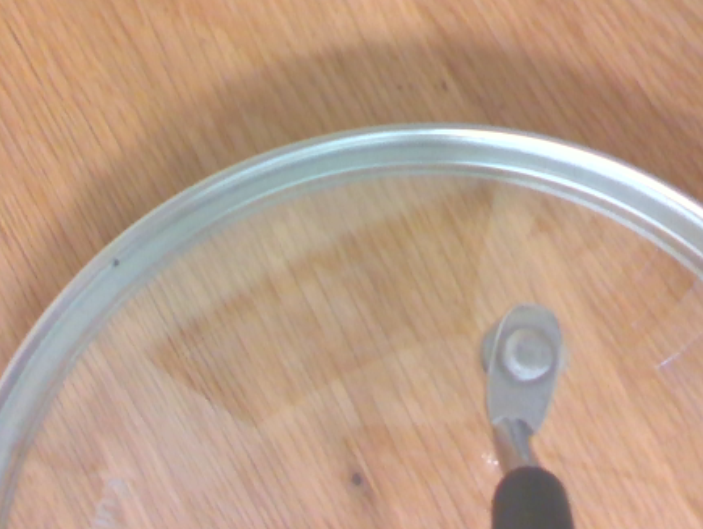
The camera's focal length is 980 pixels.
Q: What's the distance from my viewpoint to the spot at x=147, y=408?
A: Its depth is about 0.181 metres.
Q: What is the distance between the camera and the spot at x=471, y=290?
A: Roughly 0.186 metres from the viewpoint.
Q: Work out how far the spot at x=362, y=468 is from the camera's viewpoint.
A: I'd say 0.185 metres.
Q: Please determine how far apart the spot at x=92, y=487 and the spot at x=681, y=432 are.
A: About 0.110 metres, straight-line.
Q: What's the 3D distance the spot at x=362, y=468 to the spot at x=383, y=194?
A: Around 0.051 metres.
